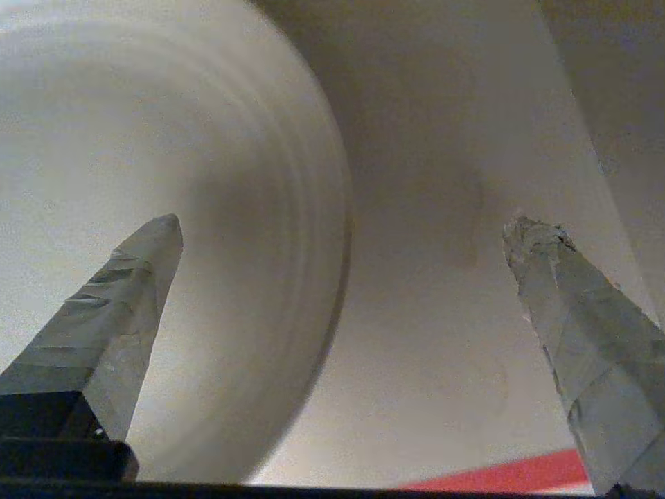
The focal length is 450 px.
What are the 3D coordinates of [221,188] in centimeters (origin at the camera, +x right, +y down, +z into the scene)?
(-4.1, -2.3, 16.3)

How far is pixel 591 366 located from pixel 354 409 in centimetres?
8.1

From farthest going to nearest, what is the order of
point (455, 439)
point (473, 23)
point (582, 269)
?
point (473, 23)
point (455, 439)
point (582, 269)

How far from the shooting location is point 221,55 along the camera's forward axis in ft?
0.539

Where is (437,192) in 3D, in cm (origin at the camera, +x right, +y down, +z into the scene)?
(3.8, -2.1, 16.6)

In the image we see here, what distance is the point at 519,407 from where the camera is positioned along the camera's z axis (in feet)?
0.479

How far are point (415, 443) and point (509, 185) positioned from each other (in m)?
0.096

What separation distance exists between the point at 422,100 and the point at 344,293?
0.266 ft

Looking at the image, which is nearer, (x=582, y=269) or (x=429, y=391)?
(x=582, y=269)

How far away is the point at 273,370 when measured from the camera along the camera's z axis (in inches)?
5.81

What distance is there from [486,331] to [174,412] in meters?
0.107

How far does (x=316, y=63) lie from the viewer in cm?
17.6

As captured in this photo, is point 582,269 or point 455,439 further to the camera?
point 455,439

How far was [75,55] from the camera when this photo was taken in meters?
0.169

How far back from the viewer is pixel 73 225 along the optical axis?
6.20 inches

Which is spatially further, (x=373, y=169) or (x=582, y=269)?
(x=373, y=169)

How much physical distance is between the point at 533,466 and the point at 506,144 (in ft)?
0.362

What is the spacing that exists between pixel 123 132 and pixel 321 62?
8.1cm

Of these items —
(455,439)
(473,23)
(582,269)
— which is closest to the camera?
(582,269)

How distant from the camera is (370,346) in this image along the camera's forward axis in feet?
0.498

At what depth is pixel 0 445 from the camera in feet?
0.196

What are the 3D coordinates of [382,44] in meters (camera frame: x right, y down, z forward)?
(0.019, -0.082, 0.179)

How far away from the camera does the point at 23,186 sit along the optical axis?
16.0 centimetres
